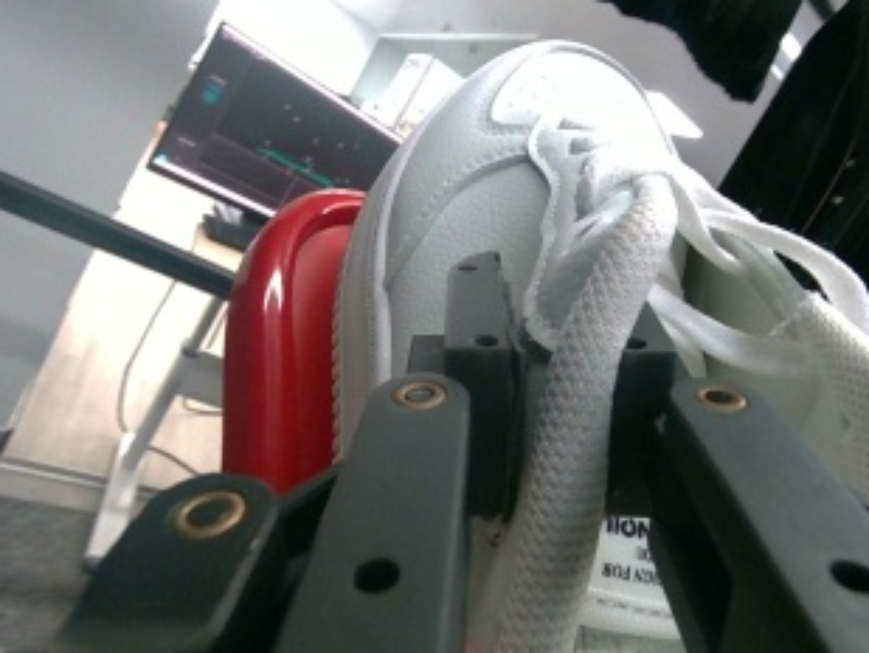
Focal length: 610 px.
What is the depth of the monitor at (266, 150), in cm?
145.8
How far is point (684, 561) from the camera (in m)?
0.07
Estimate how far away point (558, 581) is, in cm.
8.4
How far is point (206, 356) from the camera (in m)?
1.59
